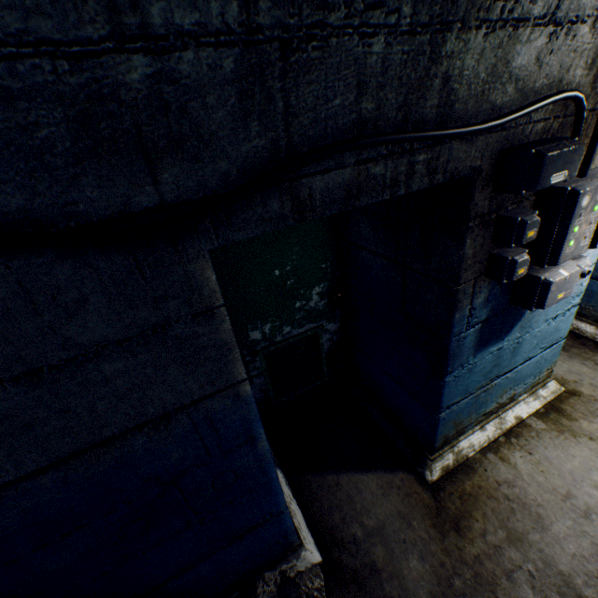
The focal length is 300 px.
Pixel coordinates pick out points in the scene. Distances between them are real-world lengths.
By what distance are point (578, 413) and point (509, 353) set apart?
1.12m

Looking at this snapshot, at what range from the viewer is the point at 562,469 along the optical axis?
2.16 metres

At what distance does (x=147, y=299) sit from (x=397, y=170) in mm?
924

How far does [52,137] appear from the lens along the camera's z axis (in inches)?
23.7

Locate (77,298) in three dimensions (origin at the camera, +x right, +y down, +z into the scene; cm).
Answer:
(-58, 0, 78)

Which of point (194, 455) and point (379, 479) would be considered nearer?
point (194, 455)

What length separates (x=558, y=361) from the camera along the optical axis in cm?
300

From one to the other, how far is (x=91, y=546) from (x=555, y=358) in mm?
3291

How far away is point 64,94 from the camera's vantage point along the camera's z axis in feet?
1.87

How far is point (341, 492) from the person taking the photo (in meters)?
2.23

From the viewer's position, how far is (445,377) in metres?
1.82

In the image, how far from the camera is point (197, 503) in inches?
51.4

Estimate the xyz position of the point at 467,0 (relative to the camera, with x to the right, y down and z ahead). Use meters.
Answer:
(0.45, -0.80, 0.80)

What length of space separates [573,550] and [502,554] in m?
0.41

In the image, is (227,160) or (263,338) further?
(263,338)

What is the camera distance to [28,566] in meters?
1.06

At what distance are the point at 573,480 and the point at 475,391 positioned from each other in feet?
3.06

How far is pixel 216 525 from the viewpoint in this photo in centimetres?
143

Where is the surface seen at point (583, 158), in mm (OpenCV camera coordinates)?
(1345, -665, 1413)

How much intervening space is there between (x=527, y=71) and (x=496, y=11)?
33 cm

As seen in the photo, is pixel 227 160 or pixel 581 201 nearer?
pixel 227 160

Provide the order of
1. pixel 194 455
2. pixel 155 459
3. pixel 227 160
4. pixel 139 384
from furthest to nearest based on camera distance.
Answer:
pixel 194 455 → pixel 155 459 → pixel 139 384 → pixel 227 160

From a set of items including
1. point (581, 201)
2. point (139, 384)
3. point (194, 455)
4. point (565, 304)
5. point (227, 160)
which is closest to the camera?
point (227, 160)
